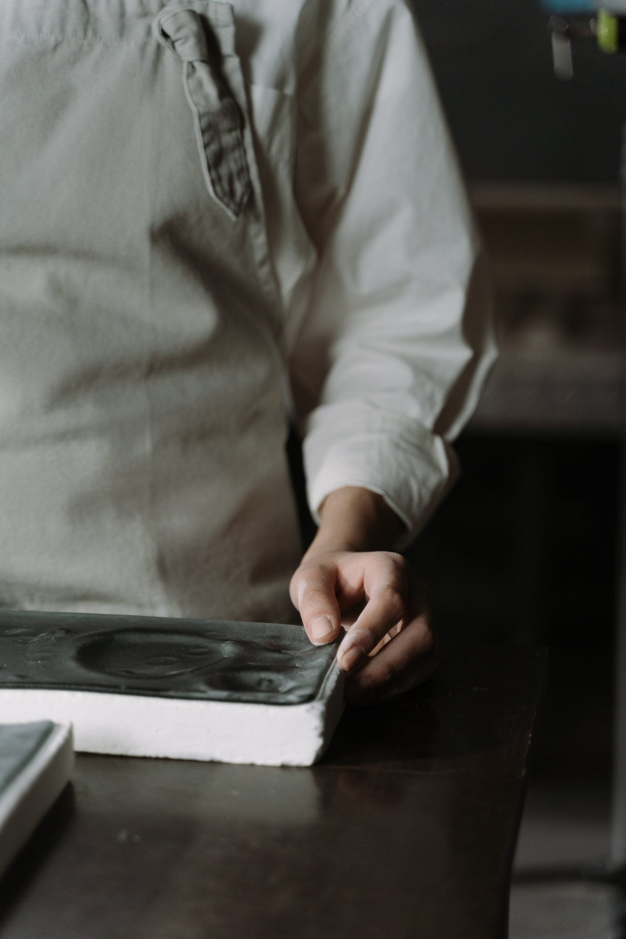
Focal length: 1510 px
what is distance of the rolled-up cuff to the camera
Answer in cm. 128 cm
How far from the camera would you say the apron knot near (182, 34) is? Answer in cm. 120 cm
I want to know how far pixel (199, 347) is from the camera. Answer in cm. 123 cm
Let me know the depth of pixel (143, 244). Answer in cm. 120 cm
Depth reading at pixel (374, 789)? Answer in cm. 88 cm
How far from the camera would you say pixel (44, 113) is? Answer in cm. 118 cm
